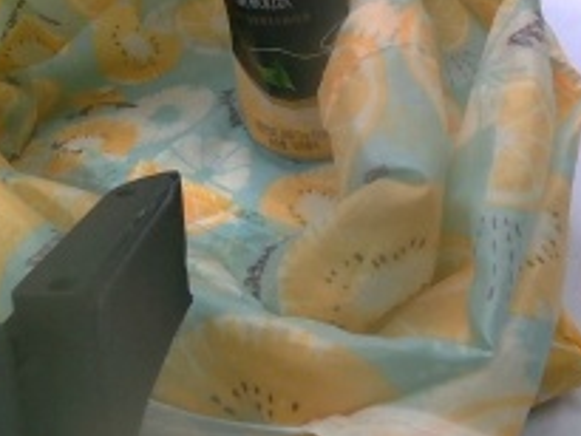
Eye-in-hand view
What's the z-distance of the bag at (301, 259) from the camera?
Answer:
Its depth is about 10.1 cm.
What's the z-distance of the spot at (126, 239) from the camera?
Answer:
Its depth is about 8.1 cm.
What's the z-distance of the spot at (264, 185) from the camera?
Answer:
Its depth is about 23.1 cm.
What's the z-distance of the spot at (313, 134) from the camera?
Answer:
Its depth is about 22.5 cm.
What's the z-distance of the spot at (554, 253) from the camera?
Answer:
Its depth is about 10.0 cm.
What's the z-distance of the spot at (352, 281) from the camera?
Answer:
Its depth is about 9.8 cm.
